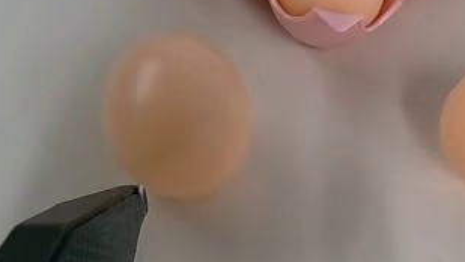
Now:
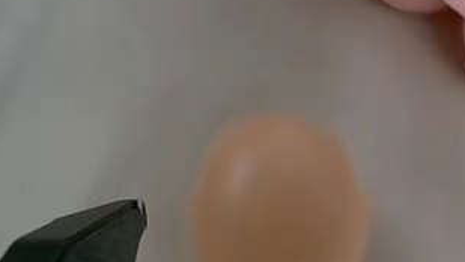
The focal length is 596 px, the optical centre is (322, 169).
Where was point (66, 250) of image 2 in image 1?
on the gripper
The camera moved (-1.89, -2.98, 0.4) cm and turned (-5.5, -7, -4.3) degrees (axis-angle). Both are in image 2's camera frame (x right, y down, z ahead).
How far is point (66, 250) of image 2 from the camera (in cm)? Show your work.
In image 1: it moves with the camera, so can't triangulate
Depth ≈ 7.2 cm
